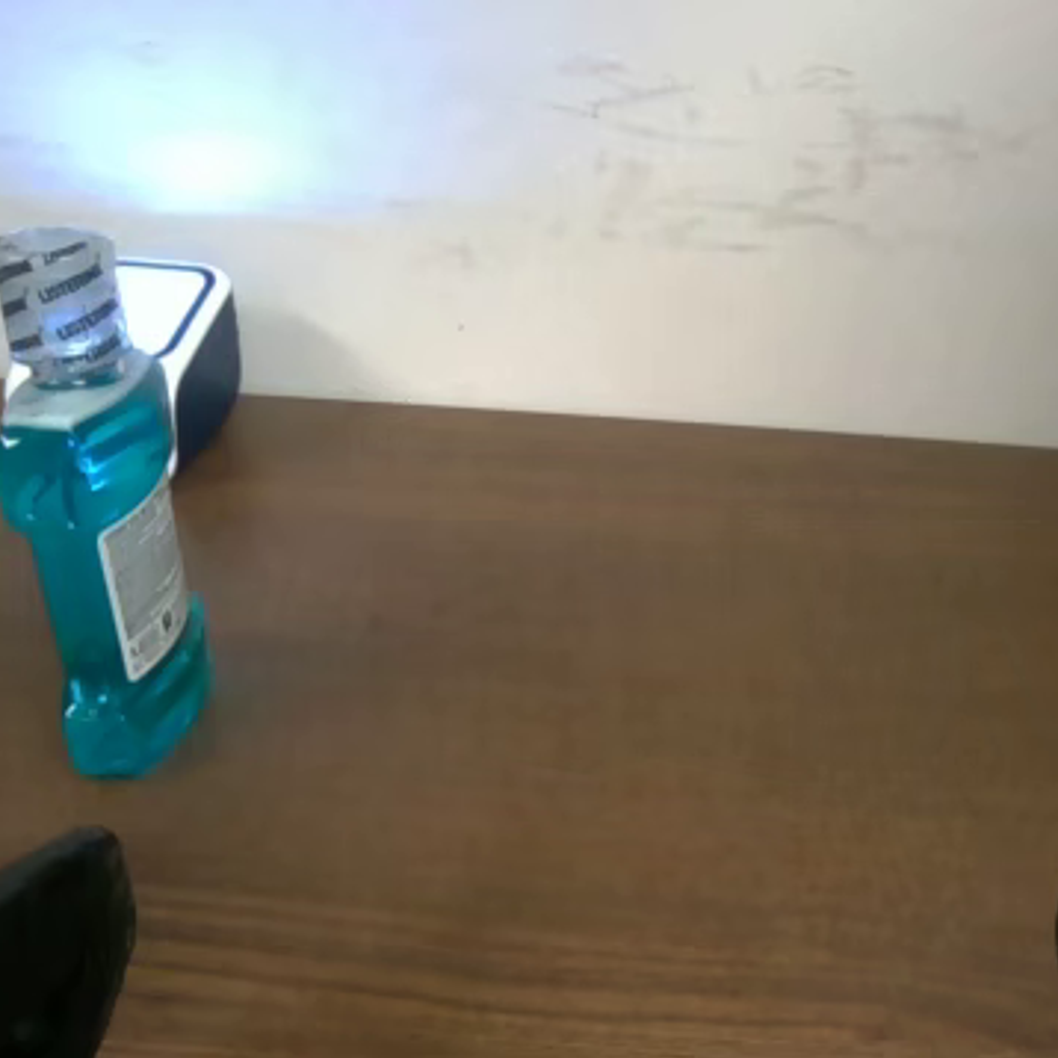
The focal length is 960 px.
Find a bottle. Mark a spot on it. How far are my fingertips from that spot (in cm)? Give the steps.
Where the fingertips would meet: pixel (589, 880), depth ≈ 9.5 cm
Bottle: pixel (84, 441), depth ≈ 27.2 cm
Forward = object depth - fingertip depth = 27.2 - 9.5 = 17.7 cm
Right of the fingertips ≈ -14.4 cm
Down from the fingertips ≈ -5.9 cm
Straight-line distance = √(forward² + right² + down²) = √(17.7² + (-14.4)² + (-5.9)²) = 23.6 cm
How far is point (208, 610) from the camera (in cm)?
42.1
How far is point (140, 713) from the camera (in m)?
0.32
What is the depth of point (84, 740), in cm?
31.8
